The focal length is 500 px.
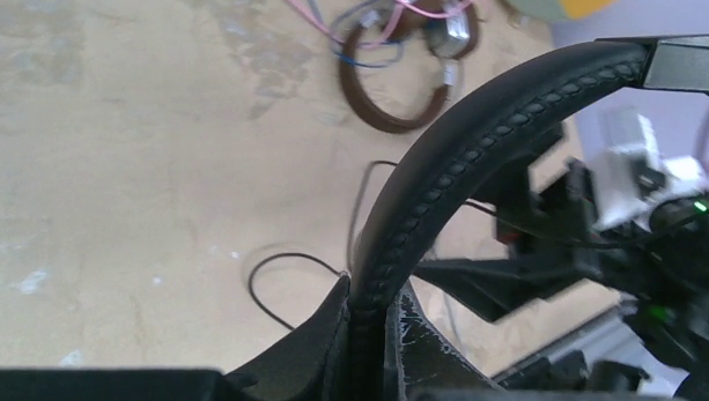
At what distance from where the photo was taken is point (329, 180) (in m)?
0.56

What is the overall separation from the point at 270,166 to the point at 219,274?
12.0cm

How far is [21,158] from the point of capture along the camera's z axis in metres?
0.42

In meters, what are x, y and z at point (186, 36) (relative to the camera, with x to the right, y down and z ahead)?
(-0.163, -0.161, 0.505)

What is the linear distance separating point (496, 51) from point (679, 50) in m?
0.70

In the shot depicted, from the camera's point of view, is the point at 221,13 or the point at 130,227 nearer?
the point at 130,227

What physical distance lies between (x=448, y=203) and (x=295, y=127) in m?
0.46

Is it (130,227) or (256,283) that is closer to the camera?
(130,227)

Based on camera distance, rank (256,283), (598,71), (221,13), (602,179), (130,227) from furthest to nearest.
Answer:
(221,13), (256,283), (130,227), (602,179), (598,71)

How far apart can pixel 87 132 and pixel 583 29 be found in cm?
77.4

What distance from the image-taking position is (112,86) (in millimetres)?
462

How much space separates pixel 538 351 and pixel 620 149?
465mm

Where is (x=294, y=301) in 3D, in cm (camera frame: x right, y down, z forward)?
(-5.9, 10.2, 51.2)

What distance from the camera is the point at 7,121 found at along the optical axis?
418 mm

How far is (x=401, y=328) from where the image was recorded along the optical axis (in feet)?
0.32

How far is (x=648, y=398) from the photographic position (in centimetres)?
3.2

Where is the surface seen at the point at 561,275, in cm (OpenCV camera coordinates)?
(13.4, 4.9, 30.9)

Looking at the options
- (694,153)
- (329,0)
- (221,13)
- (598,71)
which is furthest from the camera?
(694,153)

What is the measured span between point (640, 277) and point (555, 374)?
13.94 inches

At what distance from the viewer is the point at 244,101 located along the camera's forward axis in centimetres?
52.4

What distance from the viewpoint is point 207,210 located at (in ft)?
1.59

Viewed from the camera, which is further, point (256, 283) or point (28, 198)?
point (256, 283)

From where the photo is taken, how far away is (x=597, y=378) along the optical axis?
0.58m
